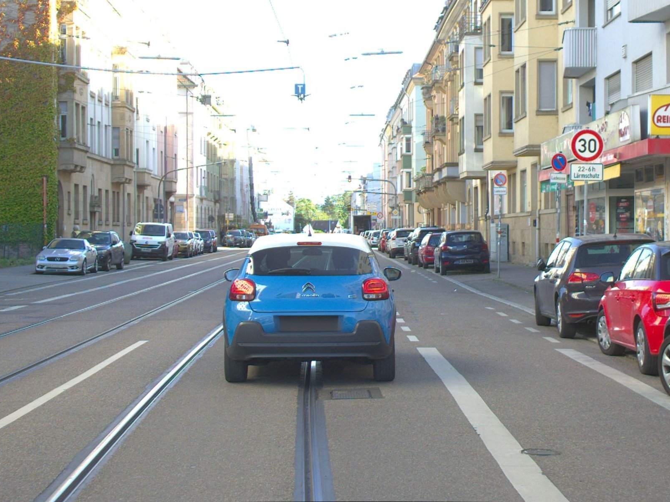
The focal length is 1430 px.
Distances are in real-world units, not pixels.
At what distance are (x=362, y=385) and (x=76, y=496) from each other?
19.5 feet

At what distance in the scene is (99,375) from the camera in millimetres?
14879

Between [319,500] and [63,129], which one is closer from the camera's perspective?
[319,500]

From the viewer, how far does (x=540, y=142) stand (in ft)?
156

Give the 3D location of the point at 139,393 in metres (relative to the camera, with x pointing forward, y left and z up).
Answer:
(13.24, 1.80, -1.31)

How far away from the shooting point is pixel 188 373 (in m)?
15.3

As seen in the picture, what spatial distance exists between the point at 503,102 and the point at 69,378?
4651 cm

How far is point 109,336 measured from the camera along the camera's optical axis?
20424 millimetres

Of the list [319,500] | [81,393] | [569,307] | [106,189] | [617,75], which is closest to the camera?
[319,500]

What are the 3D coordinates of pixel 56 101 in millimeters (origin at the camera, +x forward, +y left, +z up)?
(64477, 12498, 6671)

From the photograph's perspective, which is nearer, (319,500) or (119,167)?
(319,500)

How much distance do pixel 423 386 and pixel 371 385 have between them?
0.56 m

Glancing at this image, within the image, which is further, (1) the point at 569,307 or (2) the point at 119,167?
(2) the point at 119,167

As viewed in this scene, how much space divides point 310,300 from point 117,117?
220ft

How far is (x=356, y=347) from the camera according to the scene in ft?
43.4

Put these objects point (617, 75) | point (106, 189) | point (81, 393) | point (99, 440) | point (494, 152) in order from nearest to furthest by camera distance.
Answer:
point (99, 440), point (81, 393), point (617, 75), point (494, 152), point (106, 189)

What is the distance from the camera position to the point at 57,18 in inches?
2539

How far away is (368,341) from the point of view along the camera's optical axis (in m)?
13.3

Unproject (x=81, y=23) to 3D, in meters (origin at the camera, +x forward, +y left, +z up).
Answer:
(65.80, 11.63, 10.36)

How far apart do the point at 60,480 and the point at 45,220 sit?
56.9 m

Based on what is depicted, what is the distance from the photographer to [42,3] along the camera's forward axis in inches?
2539

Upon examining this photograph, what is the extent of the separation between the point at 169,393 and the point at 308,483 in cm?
516

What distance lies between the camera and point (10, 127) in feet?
211
